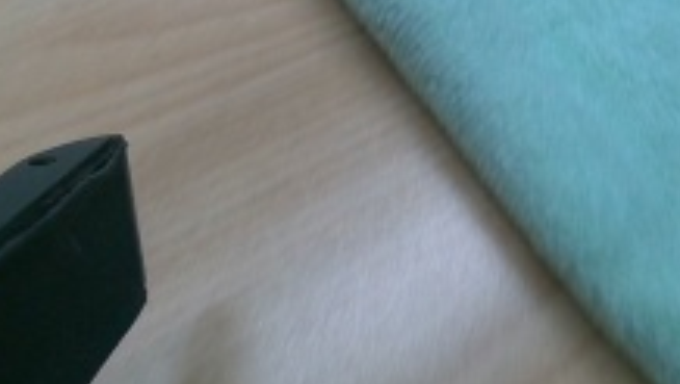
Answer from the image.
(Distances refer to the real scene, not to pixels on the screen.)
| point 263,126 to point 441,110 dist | 1.4 in |
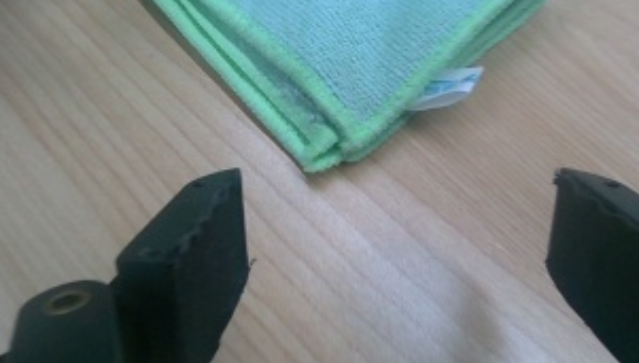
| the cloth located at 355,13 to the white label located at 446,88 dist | 1.6 in |
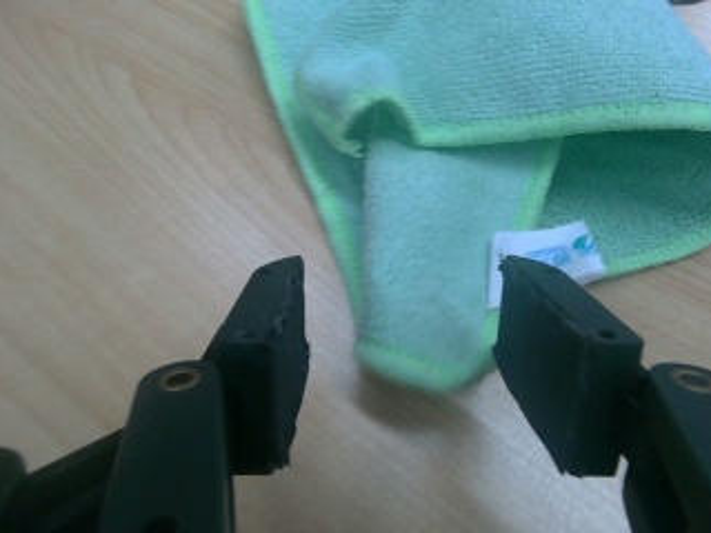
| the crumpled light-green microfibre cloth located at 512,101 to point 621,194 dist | 2.0 in |
